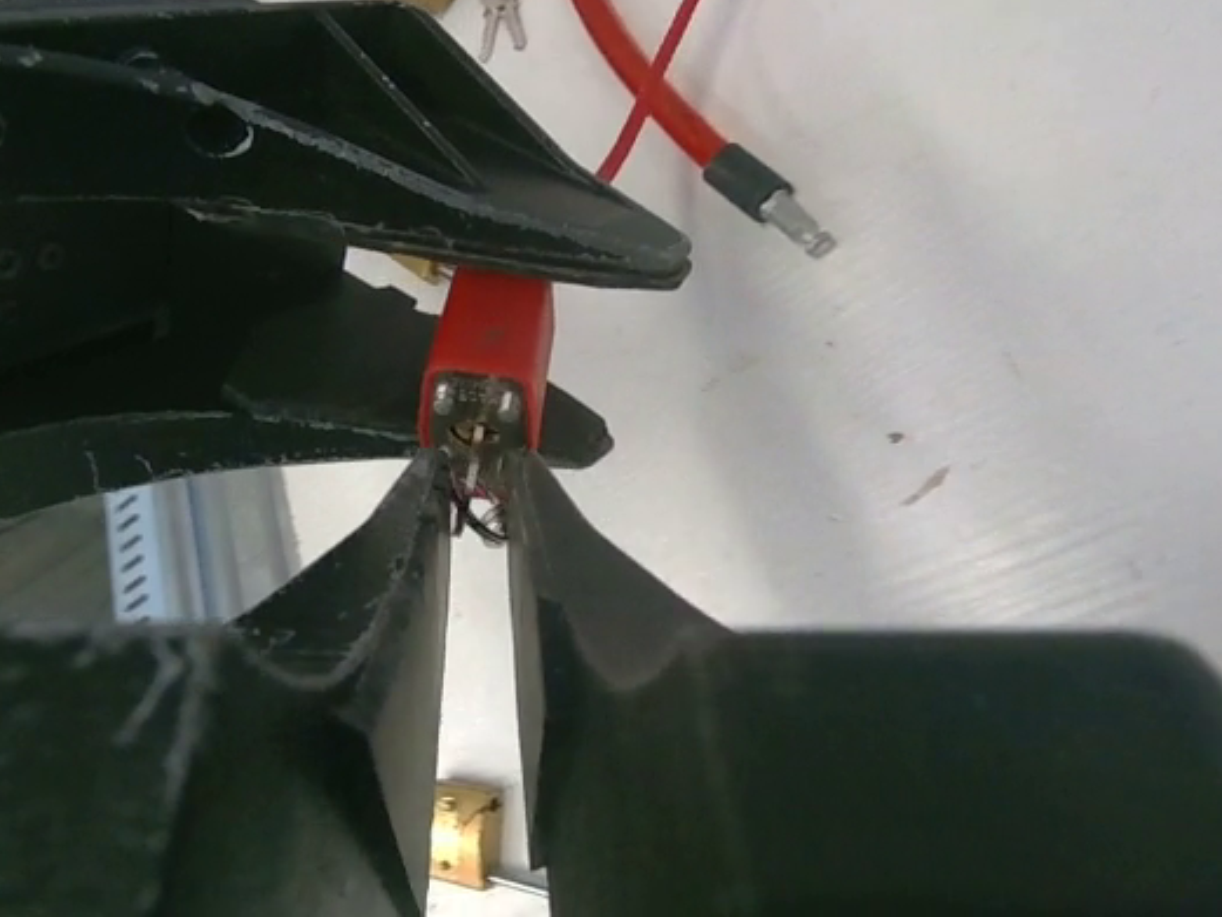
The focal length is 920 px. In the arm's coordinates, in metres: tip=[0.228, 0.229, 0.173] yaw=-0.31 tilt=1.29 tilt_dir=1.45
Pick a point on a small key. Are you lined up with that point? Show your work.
Small key: pixel (474, 470)
Spot straight below the gripper: (780, 570)
Gap right in the image ≈ -0.002 m
Gap up in the image ≈ 0.000 m
Image right, in the arm's axes = (cos(yaw), sin(yaw)) = (cos(-0.31), sin(-0.31)) = (0.952, -0.305)
Image up, in the arm's axes = (-sin(yaw), cos(yaw)) = (0.305, 0.952)
Move = gap right × image right + gap up × image up = -0.002 × (0.952, -0.305) + 0.000 × (0.305, 0.952) = (-0.002, 0.001) m
Goal = tip + move = (0.228, 0.229) + (-0.002, 0.001) = (0.226, 0.230) m
Length of the move = √((-0.002)² + 0.001²) = 0.002 m
Lined up (within 0.02 m)? 0.002 < 0.02, so yes
